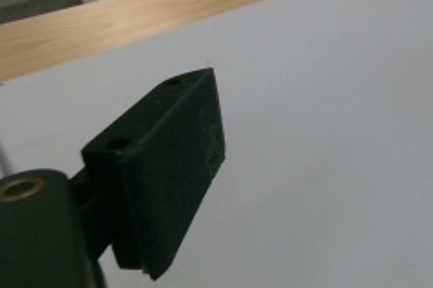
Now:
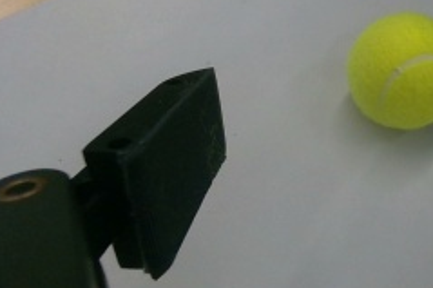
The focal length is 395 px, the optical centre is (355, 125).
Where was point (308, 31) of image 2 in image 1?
out of view
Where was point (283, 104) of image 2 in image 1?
out of view
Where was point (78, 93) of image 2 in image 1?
[365, 25]
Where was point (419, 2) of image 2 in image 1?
out of view
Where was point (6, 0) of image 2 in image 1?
out of view
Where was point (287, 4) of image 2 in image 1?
out of view
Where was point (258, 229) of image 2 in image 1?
out of view
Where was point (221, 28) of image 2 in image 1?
out of view
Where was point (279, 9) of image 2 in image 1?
out of view
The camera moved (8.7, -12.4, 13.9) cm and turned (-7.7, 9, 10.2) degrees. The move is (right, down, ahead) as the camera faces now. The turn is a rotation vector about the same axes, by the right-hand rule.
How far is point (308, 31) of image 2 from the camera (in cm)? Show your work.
Same point in image 1: out of view, so can't triangulate
Depth by eye ≈ 28.2 cm
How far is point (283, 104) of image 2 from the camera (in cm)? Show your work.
Same point in image 1: out of view, so can't triangulate
Depth by eye ≈ 24.2 cm
